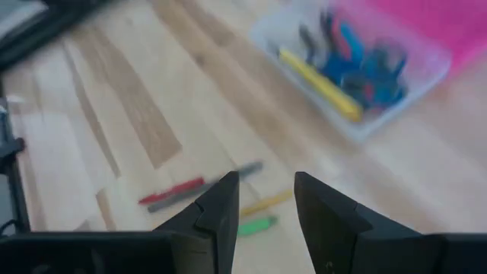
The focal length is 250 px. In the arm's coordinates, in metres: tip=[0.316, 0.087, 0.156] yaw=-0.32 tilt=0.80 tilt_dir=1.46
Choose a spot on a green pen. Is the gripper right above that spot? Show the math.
Green pen: pixel (259, 224)
Where the gripper would land: (289, 221)
Error right in the image ≈ -0.031 m
Error up in the image ≈ -0.003 m
Image right, in the arm's axes = (cos(yaw), sin(yaw)) = (cos(-0.32), sin(-0.32)) = (0.949, -0.315)
Image up, in the arm's axes = (-sin(yaw), cos(yaw)) = (0.315, 0.949)
Move = error right * image right + error up * image up = -0.031 * (0.949, -0.315) + (-0.003) * (0.315, 0.949) = (-0.030, 0.007) m
Goal = tip + move = (0.316, 0.087) + (-0.030, 0.007) = (0.286, 0.094) m
Distance to move = sqrt((-0.030)^2 + 0.007^2) = 0.031 m
Lined up (within 0.02 m)? 0.031 >= 0.02, so no
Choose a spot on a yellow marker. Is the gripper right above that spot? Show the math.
Yellow marker: pixel (344, 103)
Where the gripper would land: (289, 221)
Error right in the image ≈ 0.074 m
Error up in the image ≈ 0.128 m
Image right, in the arm's axes = (cos(yaw), sin(yaw)) = (cos(-0.32), sin(-0.32)) = (0.949, -0.315)
Image up, in the arm's axes = (-sin(yaw), cos(yaw)) = (0.315, 0.949)
Move = error right * image right + error up * image up = 0.074 * (0.949, -0.315) + 0.128 * (0.315, 0.949) = (0.111, 0.098) m
Goal = tip + move = (0.316, 0.087) + (0.111, 0.098) = (0.427, 0.185) m
Distance to move = sqrt(0.111^2 + 0.098^2) = 0.148 m
Lined up (within 0.02 m)? 0.148 >= 0.02, so no
